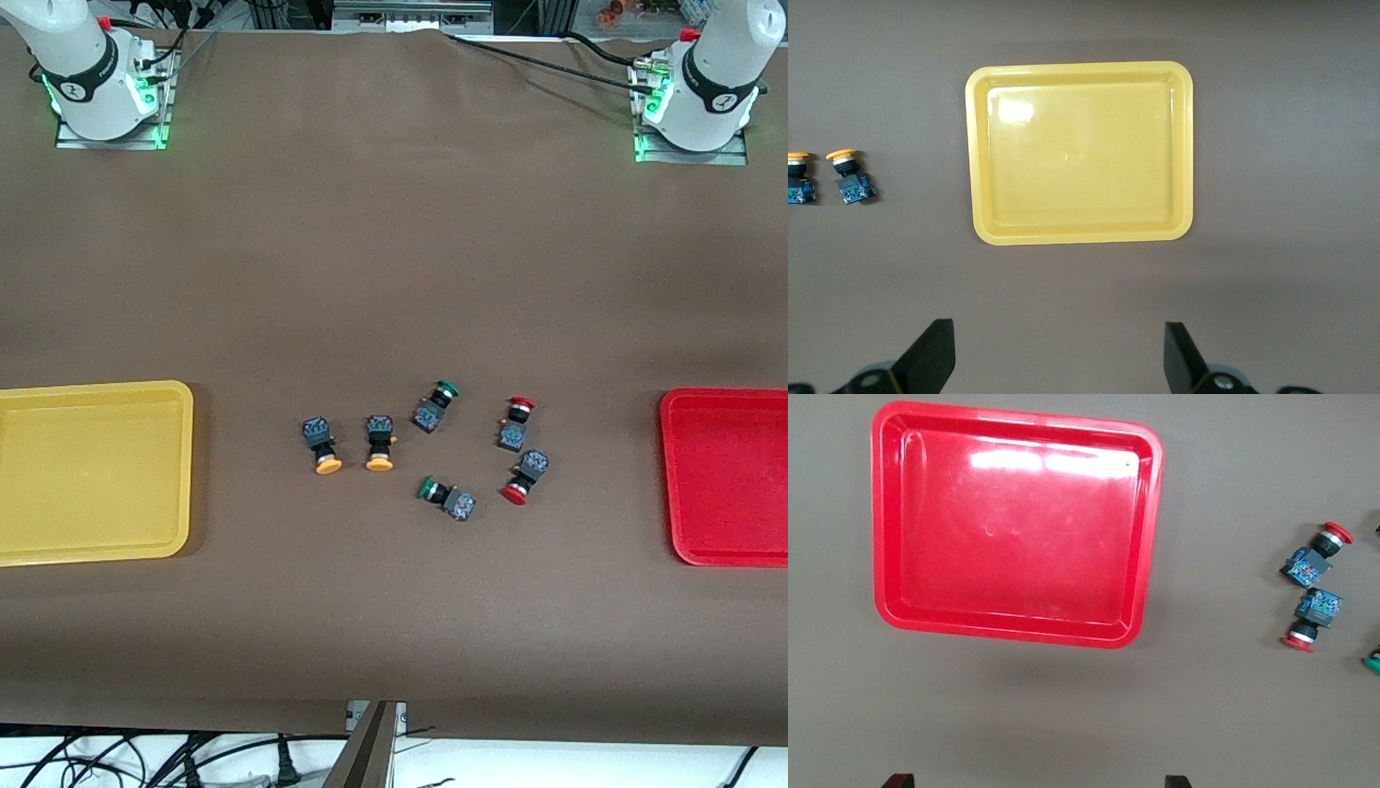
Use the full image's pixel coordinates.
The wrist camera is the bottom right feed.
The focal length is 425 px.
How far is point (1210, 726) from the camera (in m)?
0.590
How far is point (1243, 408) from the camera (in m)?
0.487
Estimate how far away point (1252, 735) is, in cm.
59.2
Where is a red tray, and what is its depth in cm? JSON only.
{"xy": [887, 510], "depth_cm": 50.2}
